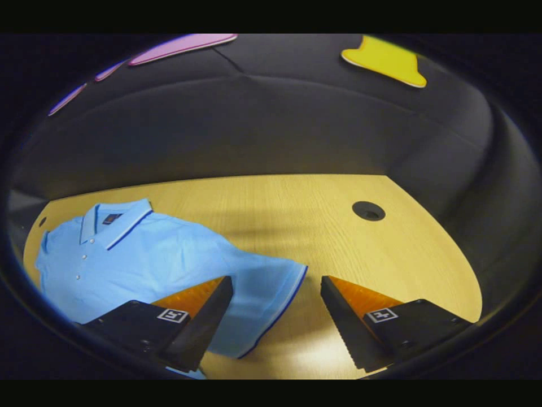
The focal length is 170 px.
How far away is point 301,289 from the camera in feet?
0.52

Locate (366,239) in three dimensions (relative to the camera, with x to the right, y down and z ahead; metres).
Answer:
(0.134, 0.056, 0.208)

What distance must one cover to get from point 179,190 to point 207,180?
0.217 feet

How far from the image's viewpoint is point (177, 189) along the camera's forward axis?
32.4 cm

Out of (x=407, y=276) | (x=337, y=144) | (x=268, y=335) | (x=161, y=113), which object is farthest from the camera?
(x=337, y=144)

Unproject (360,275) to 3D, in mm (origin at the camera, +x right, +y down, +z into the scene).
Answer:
(105, 93, 163)

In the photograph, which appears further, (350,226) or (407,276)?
(350,226)

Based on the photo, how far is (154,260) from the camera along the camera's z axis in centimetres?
17.5

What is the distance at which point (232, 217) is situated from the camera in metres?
0.25

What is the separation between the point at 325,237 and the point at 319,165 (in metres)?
0.21

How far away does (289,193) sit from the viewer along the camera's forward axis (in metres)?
0.30

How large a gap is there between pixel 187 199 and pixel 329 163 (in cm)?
31.1

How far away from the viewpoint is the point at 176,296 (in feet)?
0.29

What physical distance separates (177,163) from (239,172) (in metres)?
0.14

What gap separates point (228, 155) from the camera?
1.050 ft

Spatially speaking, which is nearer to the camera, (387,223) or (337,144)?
(387,223)

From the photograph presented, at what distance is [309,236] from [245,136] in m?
0.22

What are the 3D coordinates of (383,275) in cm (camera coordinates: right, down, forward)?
(14.0, 9.7, 15.7)

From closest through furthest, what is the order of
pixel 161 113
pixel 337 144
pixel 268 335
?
pixel 268 335
pixel 161 113
pixel 337 144

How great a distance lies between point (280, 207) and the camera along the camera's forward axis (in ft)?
0.88

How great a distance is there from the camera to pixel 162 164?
0.30 metres

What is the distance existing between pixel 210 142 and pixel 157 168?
15.0 centimetres

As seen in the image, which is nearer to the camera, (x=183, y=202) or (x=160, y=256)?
(x=160, y=256)
